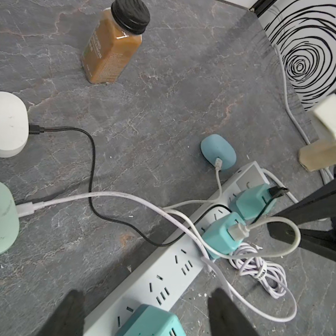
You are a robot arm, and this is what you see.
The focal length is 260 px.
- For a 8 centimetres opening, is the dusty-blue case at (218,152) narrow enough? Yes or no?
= Yes.
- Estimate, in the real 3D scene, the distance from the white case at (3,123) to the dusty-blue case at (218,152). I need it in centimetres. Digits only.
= 29.6
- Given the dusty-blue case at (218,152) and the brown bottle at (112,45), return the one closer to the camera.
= brown bottle
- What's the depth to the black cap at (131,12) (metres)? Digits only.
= 0.274
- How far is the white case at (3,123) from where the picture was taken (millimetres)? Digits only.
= 241
